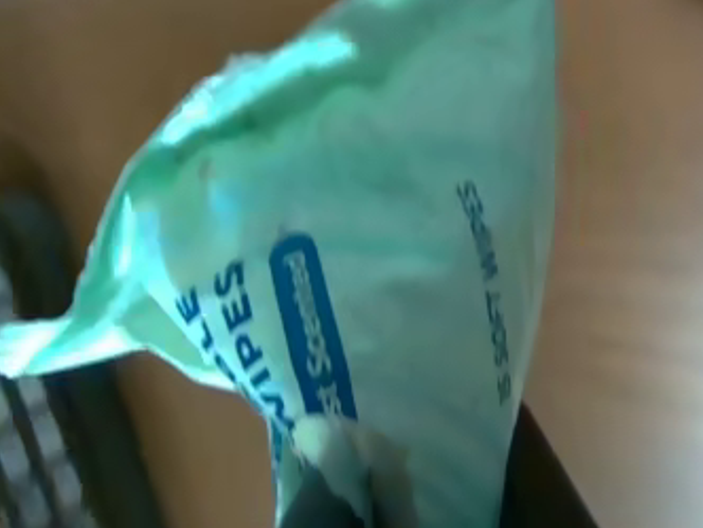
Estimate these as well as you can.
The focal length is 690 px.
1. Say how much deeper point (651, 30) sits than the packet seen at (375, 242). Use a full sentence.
Along the optical axis, point (651, 30) is offset behind the packet seen at (375, 242) by 0.100 m.
